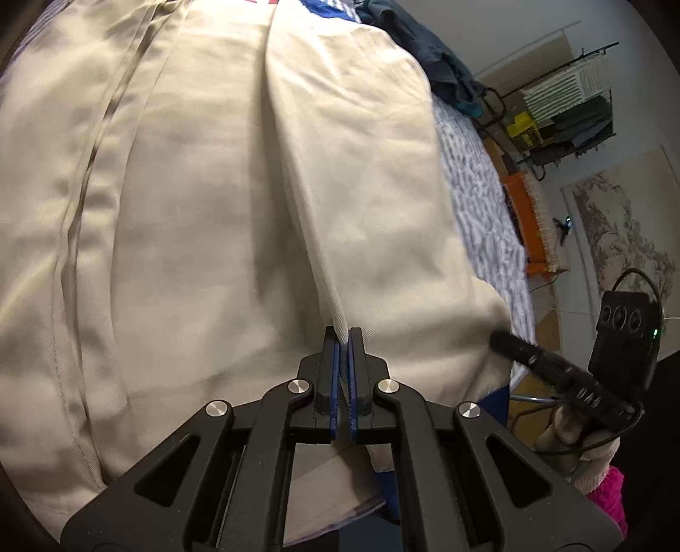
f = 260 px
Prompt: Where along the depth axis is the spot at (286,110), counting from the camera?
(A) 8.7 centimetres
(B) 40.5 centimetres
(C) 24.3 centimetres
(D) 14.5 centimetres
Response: D

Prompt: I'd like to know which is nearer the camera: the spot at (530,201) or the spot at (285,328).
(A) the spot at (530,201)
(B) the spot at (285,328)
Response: B

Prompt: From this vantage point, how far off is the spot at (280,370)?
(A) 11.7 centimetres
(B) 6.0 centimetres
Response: A

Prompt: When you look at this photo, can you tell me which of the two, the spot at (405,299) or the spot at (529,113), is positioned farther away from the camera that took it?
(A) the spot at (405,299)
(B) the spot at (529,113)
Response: B

